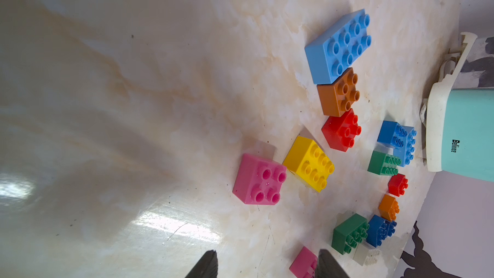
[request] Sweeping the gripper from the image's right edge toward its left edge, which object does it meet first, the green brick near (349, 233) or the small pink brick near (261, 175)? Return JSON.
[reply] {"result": "the green brick"}
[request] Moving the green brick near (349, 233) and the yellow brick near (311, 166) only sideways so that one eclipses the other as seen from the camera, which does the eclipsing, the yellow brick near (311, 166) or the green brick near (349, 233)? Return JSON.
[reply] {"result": "the yellow brick"}
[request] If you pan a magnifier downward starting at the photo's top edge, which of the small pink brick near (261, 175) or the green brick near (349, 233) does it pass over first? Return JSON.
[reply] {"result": "the small pink brick"}
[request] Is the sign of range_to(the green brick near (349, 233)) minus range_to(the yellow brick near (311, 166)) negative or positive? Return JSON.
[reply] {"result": "positive"}
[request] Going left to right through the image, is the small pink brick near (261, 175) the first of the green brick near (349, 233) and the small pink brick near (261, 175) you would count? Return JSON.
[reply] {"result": "yes"}
